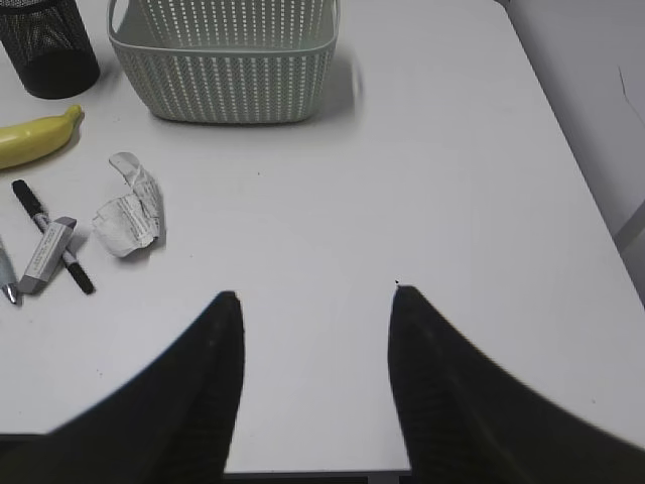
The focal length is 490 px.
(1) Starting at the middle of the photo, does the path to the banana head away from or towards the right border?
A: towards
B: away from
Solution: B
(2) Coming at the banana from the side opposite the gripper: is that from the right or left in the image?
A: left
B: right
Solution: A
